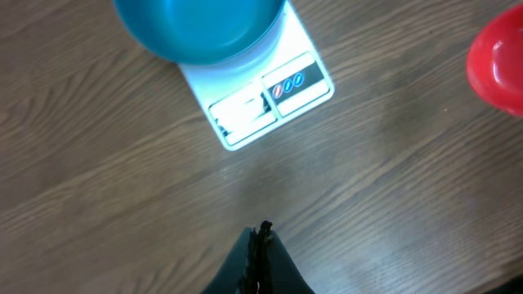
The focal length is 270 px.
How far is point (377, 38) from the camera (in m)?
0.33
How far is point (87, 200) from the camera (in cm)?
35.1
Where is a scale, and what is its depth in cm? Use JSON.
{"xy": [258, 89], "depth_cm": 31.7}
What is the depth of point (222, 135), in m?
0.32
